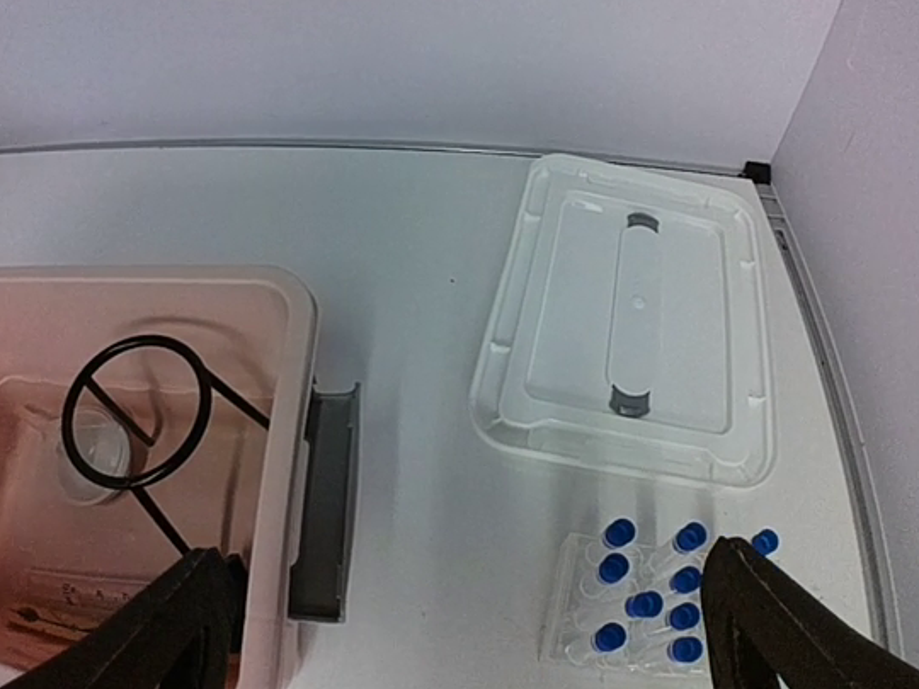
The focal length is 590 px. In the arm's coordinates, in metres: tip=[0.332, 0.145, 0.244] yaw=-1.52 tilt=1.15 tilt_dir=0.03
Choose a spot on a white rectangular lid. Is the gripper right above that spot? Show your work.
White rectangular lid: pixel (633, 313)
Spot straight below the gripper: (454, 661)
Error right in the picture: about 0.140 m
Error up in the picture: about 0.243 m
Picture right, in the arm's axes = (cos(yaw), sin(yaw)) = (cos(-1.52), sin(-1.52)) = (0.051, -0.999)
Picture up, in the arm's axes = (-sin(yaw), cos(yaw)) = (0.999, 0.051)
Move = error right * picture right + error up * picture up = 0.140 * (0.051, -0.999) + 0.243 * (0.999, 0.051) = (0.250, -0.127) m
Target = tip + move = (0.332, 0.145) + (0.250, -0.127) = (0.582, 0.018) m
Length of the move = sqrt(0.250^2 + (-0.127)^2) = 0.280 m
Lined up (within 0.02 m)? 0.280 >= 0.02, so no
